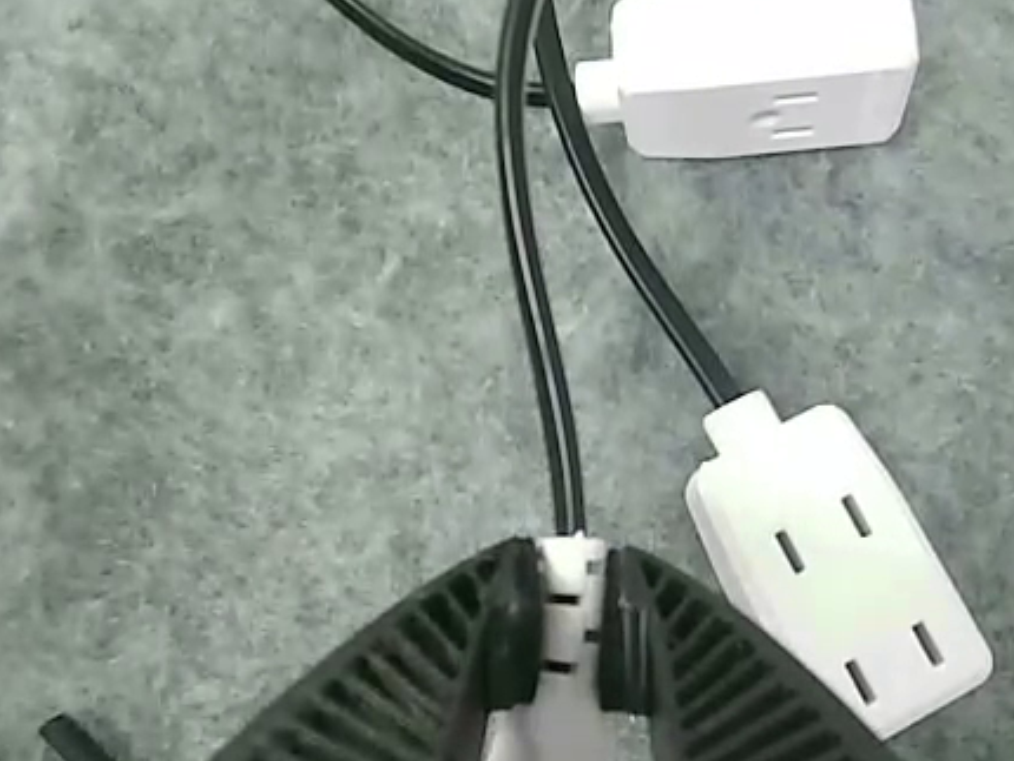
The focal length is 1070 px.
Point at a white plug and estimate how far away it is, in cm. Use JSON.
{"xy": [819, 547], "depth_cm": 16.7}
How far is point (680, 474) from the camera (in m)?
0.19
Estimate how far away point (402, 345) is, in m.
0.19
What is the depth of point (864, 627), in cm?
16.4
